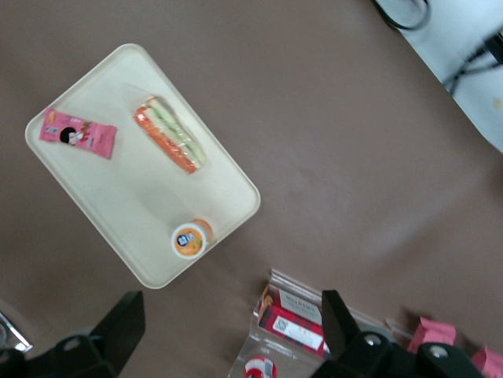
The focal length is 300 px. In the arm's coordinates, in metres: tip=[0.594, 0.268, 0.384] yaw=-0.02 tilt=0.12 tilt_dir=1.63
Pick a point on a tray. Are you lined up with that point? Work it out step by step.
Tray: at (134, 208)
Going straight down, the gripper lands at: (253, 217)
Offset right in the picture ~ -0.214 m
Offset up in the picture ~ 0.021 m
Picture right, in the arm's axes = (cos(yaw), sin(yaw)) = (cos(-0.02), sin(-0.02)) = (1.000, -0.020)
Picture up, in the arm's axes = (-sin(yaw), cos(yaw)) = (0.020, 1.000)
Move = offset right * picture right + offset up * picture up = -0.214 * (1.000, -0.020) + 0.021 * (0.020, 1.000) = (-0.214, 0.025) m
Goal = tip + move = (0.594, 0.268) + (-0.214, 0.025) = (0.380, 0.293) m
Length of the move = sqrt((-0.214)**2 + 0.025**2) = 0.215 m
Lined up (within 0.02 m)? 0.215 >= 0.02, so no
